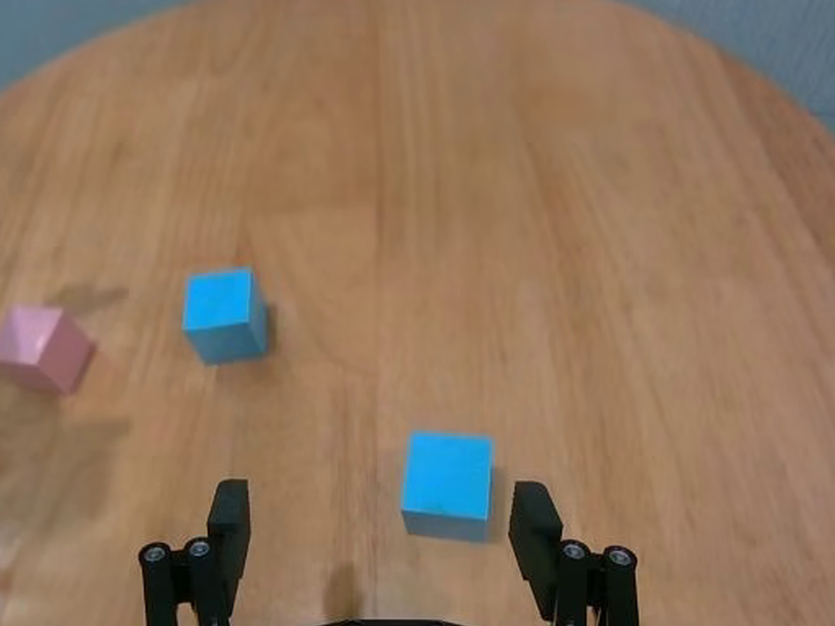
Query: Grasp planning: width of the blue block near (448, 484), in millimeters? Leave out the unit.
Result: 31
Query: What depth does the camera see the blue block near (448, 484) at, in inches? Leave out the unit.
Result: 8.8
